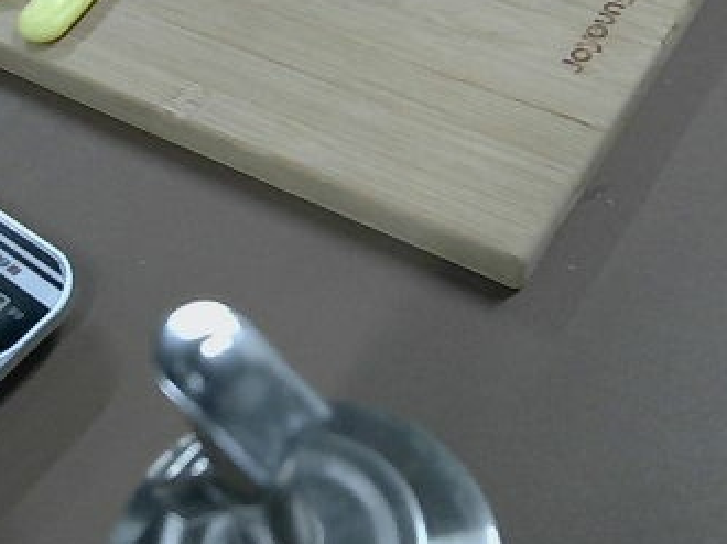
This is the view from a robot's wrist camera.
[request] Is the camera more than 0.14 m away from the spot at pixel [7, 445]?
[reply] Yep.
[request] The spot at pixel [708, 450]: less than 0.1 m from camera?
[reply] Nope.
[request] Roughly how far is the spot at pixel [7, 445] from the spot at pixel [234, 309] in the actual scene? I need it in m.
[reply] 0.087 m.
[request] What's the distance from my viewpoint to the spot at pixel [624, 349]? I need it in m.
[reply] 0.327 m.
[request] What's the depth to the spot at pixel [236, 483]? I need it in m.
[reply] 0.096 m.
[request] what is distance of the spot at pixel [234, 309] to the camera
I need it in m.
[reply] 0.347 m.
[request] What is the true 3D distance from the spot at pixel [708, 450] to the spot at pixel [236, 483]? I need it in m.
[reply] 0.240 m.
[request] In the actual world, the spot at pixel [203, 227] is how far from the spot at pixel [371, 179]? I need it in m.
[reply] 0.064 m.
